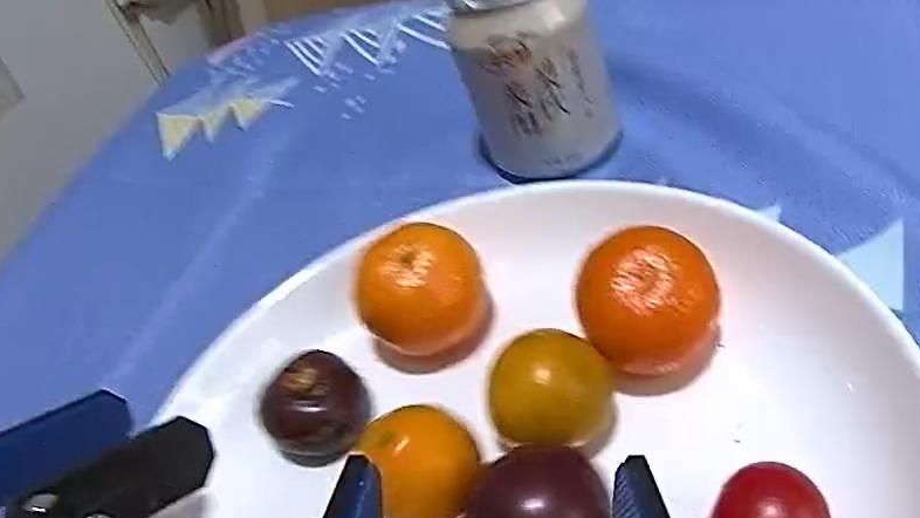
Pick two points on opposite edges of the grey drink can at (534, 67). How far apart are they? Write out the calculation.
Physical size ≈ 6.4 cm
Endpoints: (463, 89), (601, 47)
Apparent size = √((601 − 463)² + (89 − 47)²) = 144 px
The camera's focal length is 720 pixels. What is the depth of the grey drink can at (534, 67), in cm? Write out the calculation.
Depth = focal length × physical size ÷ apparent size = 720 × 6.4 ÷ 144 = 32.0 cm
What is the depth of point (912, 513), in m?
0.15
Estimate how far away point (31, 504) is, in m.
0.12
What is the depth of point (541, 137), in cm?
31.5
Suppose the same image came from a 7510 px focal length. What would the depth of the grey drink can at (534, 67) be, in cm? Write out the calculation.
Depth = focal length × physical size ÷ apparent size = 7510 × 6.4 ÷ 144 = 333.8 cm
